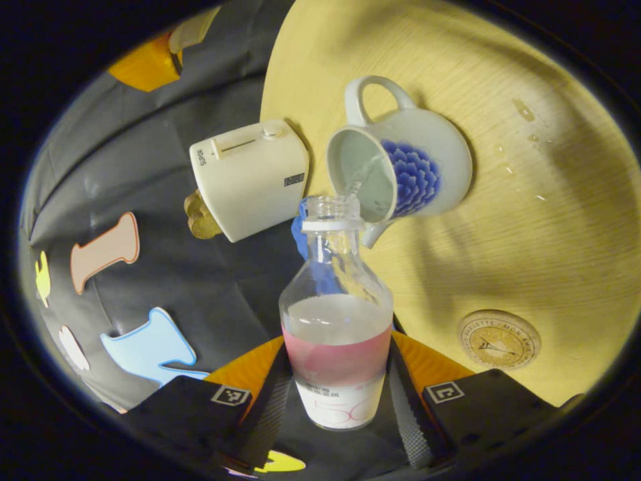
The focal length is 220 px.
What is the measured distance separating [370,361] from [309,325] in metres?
0.039

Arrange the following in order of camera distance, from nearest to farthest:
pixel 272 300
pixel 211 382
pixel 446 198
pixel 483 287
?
pixel 211 382, pixel 446 198, pixel 483 287, pixel 272 300

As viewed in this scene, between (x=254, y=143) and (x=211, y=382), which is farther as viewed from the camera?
(x=254, y=143)

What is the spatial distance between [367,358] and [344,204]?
0.282ft

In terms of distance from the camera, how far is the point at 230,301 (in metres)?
0.393

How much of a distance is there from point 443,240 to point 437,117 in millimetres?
132

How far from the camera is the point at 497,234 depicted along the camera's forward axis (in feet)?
0.419

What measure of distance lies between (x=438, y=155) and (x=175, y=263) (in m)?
0.479

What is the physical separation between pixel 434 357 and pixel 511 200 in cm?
13.2

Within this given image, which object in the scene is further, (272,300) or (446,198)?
(272,300)

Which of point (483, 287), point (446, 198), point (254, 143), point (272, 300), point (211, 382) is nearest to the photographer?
point (211, 382)

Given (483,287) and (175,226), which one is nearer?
(483,287)

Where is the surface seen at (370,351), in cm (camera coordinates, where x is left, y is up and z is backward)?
(-2.4, -6.1, -8.9)

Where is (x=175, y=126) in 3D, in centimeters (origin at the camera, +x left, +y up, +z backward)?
(40.8, 35.8, -40.6)

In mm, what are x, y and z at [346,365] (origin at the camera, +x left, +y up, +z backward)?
(-11, -68, -86)

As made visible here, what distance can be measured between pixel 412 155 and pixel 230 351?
48.2cm

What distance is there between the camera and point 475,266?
15.9 cm

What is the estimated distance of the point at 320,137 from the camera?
0.275 m

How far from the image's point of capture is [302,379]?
0.320 feet

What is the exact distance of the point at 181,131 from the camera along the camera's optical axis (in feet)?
1.354

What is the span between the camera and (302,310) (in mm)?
93

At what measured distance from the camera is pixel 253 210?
1.046ft

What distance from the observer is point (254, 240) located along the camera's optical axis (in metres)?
0.436
